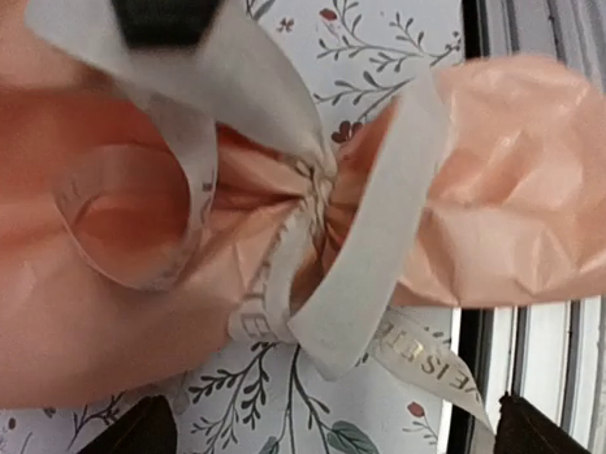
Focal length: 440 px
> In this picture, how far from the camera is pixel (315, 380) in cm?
19.8 centimeters.
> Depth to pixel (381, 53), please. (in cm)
22.6 centimeters.
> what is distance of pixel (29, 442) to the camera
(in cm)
20.9 centimeters.
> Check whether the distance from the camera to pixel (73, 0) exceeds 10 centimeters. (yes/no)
No.
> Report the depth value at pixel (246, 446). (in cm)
19.6 centimeters.
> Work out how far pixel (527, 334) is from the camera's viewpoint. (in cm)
18.8 centimeters.
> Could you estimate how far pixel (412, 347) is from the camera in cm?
19.5 centimeters.
